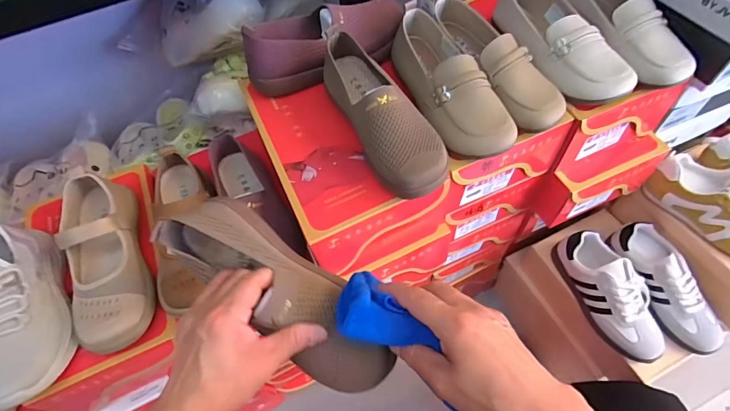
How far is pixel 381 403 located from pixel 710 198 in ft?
2.485

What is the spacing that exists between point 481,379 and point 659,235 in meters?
0.629

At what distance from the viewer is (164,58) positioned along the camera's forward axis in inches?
30.36

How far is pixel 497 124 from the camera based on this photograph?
0.469 meters

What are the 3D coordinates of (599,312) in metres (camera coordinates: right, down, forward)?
(0.406, 0.185, 0.696)

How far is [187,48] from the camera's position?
2.300 feet

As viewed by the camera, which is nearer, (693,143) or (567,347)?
(693,143)

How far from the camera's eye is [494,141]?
1.551 ft

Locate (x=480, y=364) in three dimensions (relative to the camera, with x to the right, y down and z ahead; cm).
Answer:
(7.8, 10.8, 27.1)

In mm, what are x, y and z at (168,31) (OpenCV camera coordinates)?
(-344, -305, 703)

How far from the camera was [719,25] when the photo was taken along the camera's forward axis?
19.69 inches

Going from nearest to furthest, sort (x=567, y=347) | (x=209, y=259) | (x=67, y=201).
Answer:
(x=209, y=259) < (x=67, y=201) < (x=567, y=347)

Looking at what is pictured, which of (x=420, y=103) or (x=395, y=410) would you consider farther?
(x=395, y=410)

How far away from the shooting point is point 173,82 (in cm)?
82.9

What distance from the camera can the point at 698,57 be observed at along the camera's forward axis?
524mm

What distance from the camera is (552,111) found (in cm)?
48.4

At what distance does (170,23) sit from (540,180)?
0.674 metres

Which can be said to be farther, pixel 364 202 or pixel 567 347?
pixel 567 347

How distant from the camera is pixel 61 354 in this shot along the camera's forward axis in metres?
0.477

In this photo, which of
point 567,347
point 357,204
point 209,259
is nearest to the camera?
point 209,259

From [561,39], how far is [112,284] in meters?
0.643

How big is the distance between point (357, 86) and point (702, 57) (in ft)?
1.503

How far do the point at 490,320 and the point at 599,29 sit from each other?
1.464 feet
